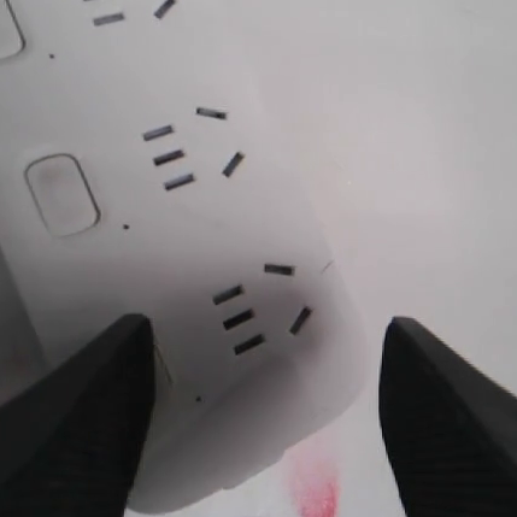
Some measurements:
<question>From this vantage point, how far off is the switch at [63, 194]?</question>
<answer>13.2 cm</answer>
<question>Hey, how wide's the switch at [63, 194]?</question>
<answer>1.1 cm</answer>
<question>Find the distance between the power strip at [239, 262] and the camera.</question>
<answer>14.3 cm</answer>
